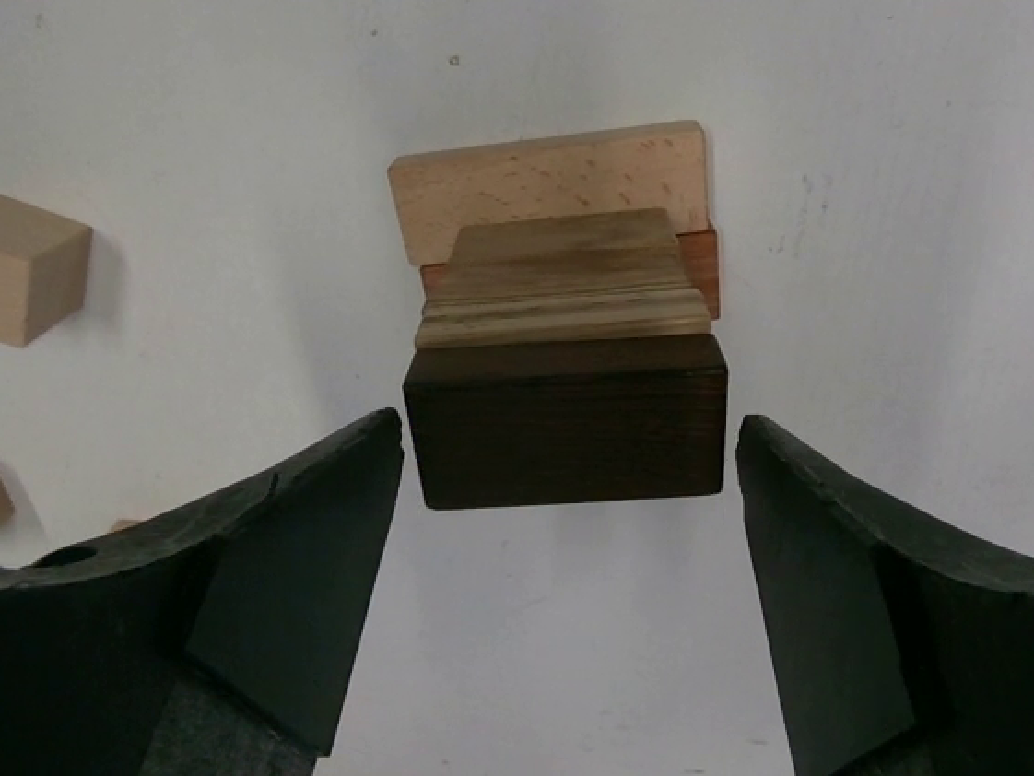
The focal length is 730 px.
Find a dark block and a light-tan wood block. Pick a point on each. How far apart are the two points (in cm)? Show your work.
Dark block: at (572, 423), depth ≈ 13.6 cm
Light-tan wood block: at (39, 249), depth ≈ 20.3 cm
Gap in the image plane ≈ 15.8 cm
Depth gap = 20.3 - 13.6 = 6.7 cm
Straight-line distance = √(gap in the image plane² + depth gap²) = √(15.8² + 6.7²) = 17.2 cm
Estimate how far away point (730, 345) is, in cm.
24.7
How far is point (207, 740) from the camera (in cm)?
7.9
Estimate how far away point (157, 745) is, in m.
0.073
